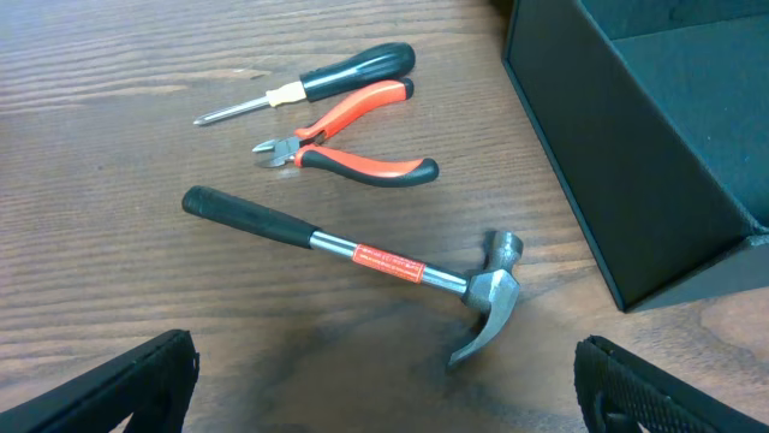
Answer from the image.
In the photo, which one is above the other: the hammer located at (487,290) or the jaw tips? In the photo, the hammer located at (487,290) is above the jaw tips.
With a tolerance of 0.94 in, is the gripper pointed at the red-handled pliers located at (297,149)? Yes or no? no
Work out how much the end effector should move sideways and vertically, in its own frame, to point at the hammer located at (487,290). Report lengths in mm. To line the gripper up with the hammer located at (487,290) in its own frame, it should move 45 mm right and 33 mm down.
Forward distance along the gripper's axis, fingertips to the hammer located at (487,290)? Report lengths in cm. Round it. Something like 7 cm.
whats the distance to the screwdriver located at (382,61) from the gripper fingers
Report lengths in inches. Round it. The fingertips are 8 in from the screwdriver located at (382,61).
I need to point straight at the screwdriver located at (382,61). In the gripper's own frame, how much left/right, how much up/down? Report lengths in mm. To line the gripper up with the screwdriver located at (382,61) in its own frame, it should move 3 mm left and 51 mm up.
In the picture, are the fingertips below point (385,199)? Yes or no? Yes.
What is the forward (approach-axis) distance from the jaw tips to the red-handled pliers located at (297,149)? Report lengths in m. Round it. It's 0.15 m.
